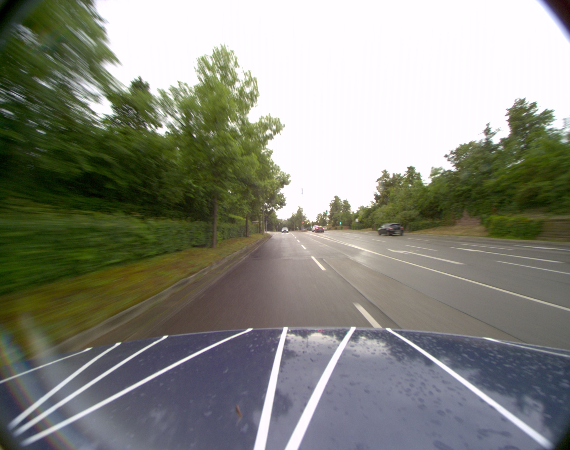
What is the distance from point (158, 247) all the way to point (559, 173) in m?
22.0

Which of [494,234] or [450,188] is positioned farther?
[450,188]

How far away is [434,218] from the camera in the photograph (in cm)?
2443

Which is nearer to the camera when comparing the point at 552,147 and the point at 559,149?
the point at 559,149

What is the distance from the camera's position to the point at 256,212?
67.3 feet

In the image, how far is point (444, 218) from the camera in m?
22.8

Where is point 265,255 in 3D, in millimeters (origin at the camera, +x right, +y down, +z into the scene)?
(-1189, 1639, 11558)

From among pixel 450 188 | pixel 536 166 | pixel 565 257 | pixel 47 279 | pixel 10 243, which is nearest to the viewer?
pixel 10 243

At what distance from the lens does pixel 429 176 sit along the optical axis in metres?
23.5

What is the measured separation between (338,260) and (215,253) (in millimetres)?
5744

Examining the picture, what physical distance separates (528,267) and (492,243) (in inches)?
295

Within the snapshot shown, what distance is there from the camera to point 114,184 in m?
9.32

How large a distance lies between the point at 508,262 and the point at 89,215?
15788 mm

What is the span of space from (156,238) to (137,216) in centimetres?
601

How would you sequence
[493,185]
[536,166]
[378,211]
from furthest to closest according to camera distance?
[378,211]
[493,185]
[536,166]

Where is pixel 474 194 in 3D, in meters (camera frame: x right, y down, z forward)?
(17.74, -3.07, 18.90)

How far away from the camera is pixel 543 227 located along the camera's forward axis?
11796 mm

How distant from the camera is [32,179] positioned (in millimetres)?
6833

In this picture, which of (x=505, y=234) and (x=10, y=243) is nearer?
(x=10, y=243)

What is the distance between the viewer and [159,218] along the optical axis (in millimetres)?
12597

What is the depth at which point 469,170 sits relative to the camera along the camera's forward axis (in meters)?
18.6

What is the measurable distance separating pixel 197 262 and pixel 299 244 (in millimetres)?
10068

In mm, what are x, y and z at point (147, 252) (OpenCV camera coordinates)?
(-4020, 723, 5815)
